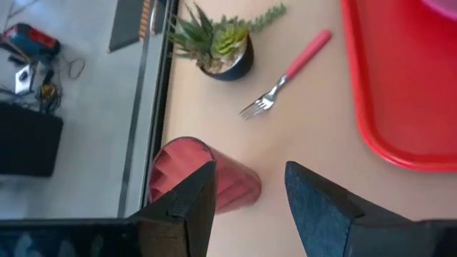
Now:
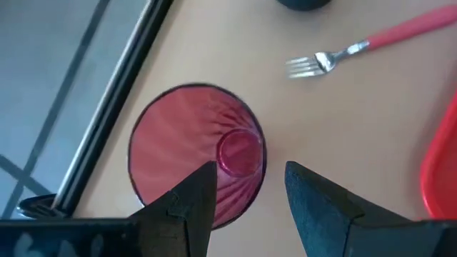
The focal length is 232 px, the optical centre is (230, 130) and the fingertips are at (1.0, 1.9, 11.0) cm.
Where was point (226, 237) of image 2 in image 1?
out of view
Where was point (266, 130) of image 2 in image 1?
[250, 164]
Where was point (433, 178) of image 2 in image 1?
[374, 135]
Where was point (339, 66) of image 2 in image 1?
[277, 98]
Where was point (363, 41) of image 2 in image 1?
[283, 75]
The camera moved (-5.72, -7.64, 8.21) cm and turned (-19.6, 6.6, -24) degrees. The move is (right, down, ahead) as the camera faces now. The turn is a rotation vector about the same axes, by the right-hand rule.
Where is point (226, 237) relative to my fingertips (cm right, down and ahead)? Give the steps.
Same point in image 1: out of view, so can't triangulate
Depth by eye ≈ 32.5 cm
Right of the camera = (x - centre x) × depth / focal length = (226 - 230) × 32.5 / 232 = -0.6 cm
Down from the camera = (y - centre y) × depth / focal length = (237 - 130) × 32.5 / 232 = 15.0 cm
Offset = (right, down, depth) - fingertips = (-0.6, 15.0, 32.5) - (1.0, 1.9, 11.0) = (-1.6, 13.1, 21.5) cm
Between the fingers? no
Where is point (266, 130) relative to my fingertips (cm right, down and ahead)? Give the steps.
Same point in image 1: (250, 164)
Lens distortion: small
Corrected for the turn = (250, 164) rotated by (19.6, -6.6, 24) degrees = (225, 86)
Parallax in y = 86 - 130 = -44 px
Pixels from centre = 86 - 130 = -44 px
Depth = (focal length × move down - pixels from centre × move ahead) / parallax = (232 × (-7.64) - (-44) × 8.21) / (-44) = (-1772.48 - (-361.24)) / (-44) = -1411.24 / (-44) = 32.1 cm
Right of the camera = (x - centre x) × depth / focal length = (266 - 230) × 32.1 / 232 = 5.0 cm
Down from the camera = (y - centre y) × depth / focal length = (130 - 130) × 32.1 / 232 = 0.0 cm
Offset = (right, down, depth) - fingertips = (5.0, 0.0, 32.1) - (1.0, 1.9, 11.0) = (4.0, -1.9, 21.1) cm
Between the fingers? no
